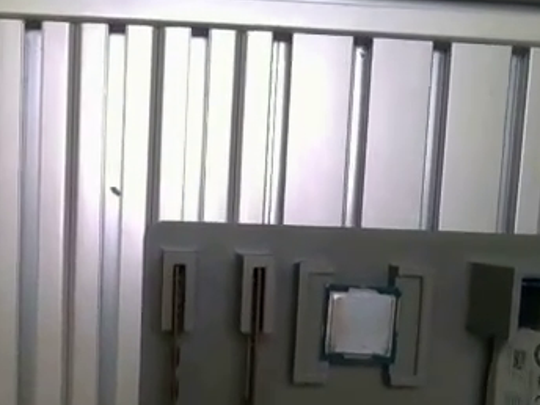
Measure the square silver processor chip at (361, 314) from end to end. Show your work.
Actual size ~ 3.5 cm
Endpoints: (361, 288), (361, 360)
Size in the image = 360 - 288 = 72 px
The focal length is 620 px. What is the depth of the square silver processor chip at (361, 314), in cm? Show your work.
Distance = focal length * actual size / size in the image = 620 * 3.5 / 72 = 30.1 cm
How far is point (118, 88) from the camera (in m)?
0.298
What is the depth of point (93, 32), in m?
0.295
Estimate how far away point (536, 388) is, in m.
0.268
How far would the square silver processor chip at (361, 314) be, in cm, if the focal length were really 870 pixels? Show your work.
Distance = focal length * actual size / size in the image = 870 * 3.5 / 72 = 42.3 cm
